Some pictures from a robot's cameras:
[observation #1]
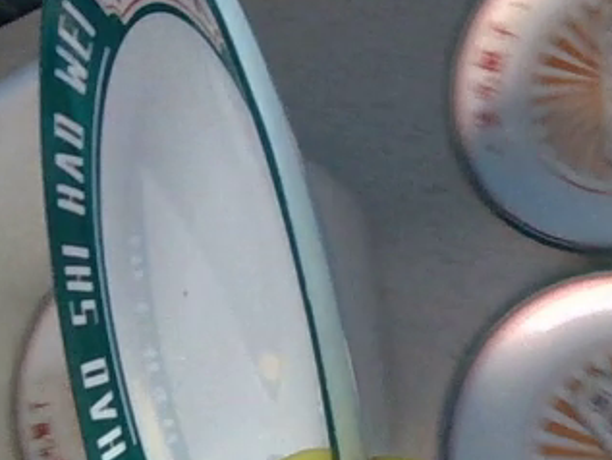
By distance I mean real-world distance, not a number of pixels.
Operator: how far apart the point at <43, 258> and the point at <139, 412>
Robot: 38.0 centimetres
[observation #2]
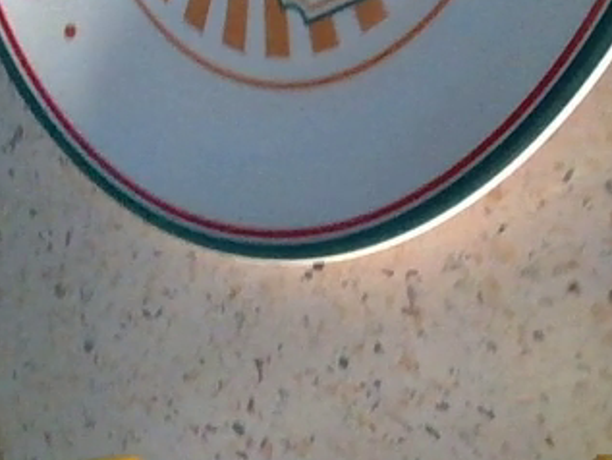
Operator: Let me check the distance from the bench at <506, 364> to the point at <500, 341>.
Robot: 0.4 centimetres
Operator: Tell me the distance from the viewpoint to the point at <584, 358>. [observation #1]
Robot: 36.2 centimetres
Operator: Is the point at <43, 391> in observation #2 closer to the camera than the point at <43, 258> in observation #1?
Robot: yes
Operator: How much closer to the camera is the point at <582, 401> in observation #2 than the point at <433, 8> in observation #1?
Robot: 34.6 centimetres
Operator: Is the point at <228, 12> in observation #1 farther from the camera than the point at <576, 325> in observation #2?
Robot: no
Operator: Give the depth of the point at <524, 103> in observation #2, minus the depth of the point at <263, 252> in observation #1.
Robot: -3.8 centimetres
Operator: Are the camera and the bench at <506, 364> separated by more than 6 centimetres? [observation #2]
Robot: yes
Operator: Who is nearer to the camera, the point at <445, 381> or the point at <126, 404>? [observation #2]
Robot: the point at <445, 381>
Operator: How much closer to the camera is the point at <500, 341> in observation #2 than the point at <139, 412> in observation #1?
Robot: 5.9 centimetres
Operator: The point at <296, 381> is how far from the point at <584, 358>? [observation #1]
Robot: 25.7 centimetres
